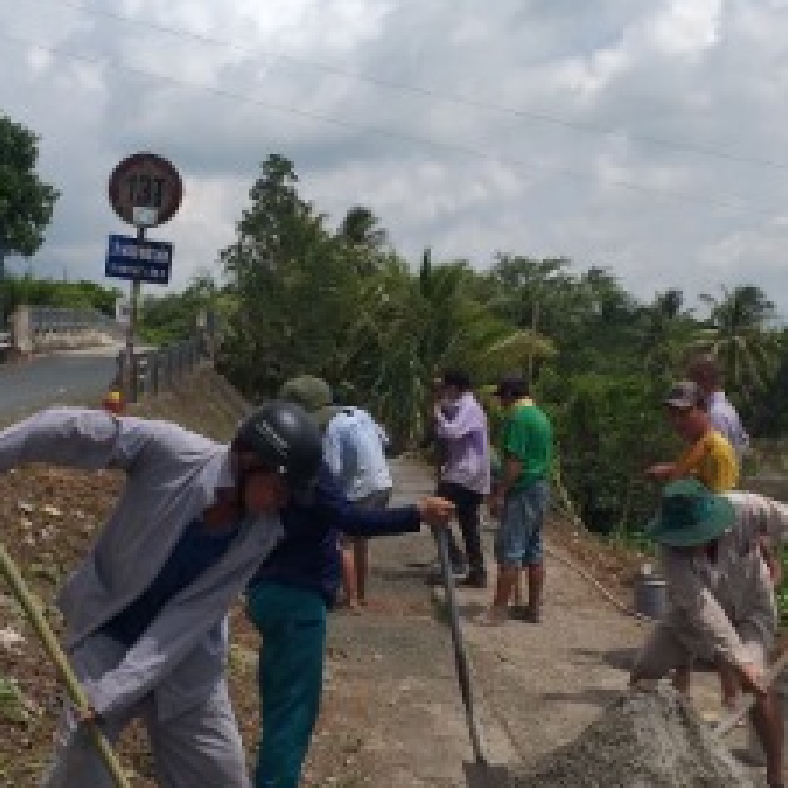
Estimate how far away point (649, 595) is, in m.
11.24
